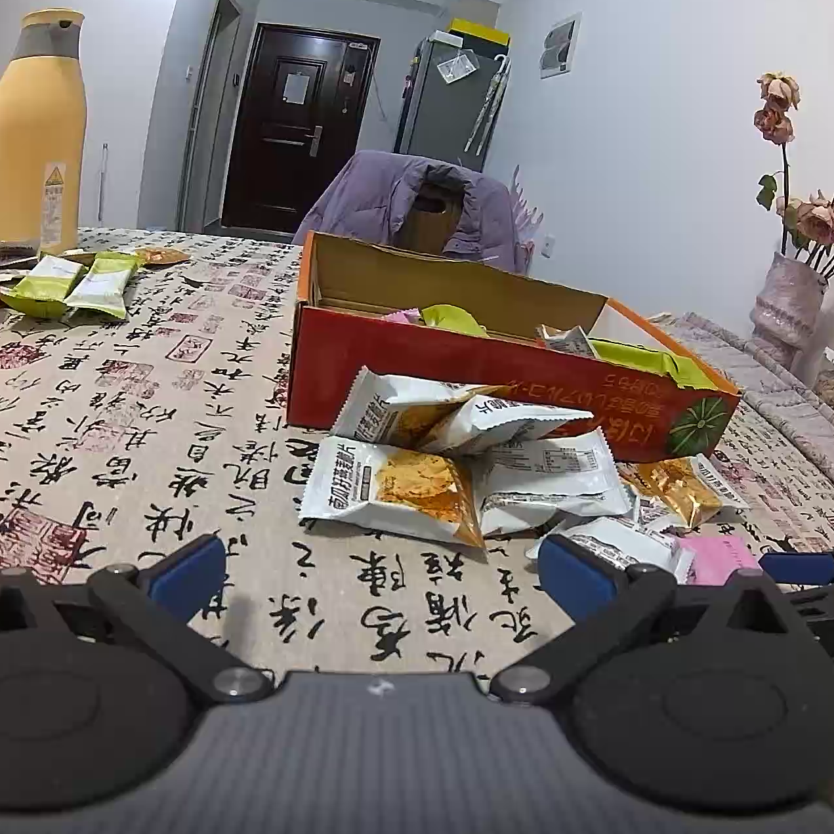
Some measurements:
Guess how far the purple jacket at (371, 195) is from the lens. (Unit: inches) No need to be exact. 46 in
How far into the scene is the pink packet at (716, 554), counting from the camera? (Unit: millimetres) 207 mm
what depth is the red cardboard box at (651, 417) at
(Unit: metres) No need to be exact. 0.30 m
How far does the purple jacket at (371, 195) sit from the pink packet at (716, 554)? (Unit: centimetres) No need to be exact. 117 cm
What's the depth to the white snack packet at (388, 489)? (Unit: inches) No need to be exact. 9 in
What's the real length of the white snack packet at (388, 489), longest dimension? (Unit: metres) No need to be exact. 0.08 m
